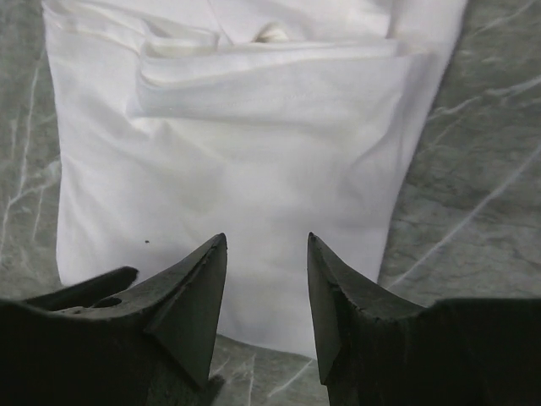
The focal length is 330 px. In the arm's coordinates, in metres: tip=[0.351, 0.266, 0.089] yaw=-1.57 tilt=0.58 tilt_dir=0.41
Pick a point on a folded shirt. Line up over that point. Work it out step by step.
Folded shirt: at (253, 135)
Where the gripper would land: (299, 191)
Error right in the image ≈ -0.031 m
Error up in the image ≈ 0.035 m
Image right, in the arm's axes = (cos(yaw), sin(yaw)) = (cos(-1.57), sin(-1.57)) = (0.001, -1.000)
Image up, in the arm's axes = (-sin(yaw), cos(yaw)) = (1.000, 0.001)
Move = error right * image right + error up * image up = -0.031 * (0.001, -1.000) + 0.035 * (1.000, 0.001) = (0.035, 0.031) m
Goal = tip + move = (0.351, 0.266) + (0.035, 0.031) = (0.386, 0.297) m
Length of the move = sqrt(0.035^2 + 0.031^2) = 0.047 m
Lined up before the move (within 0.02 m)? 0.047 >= 0.02, so no
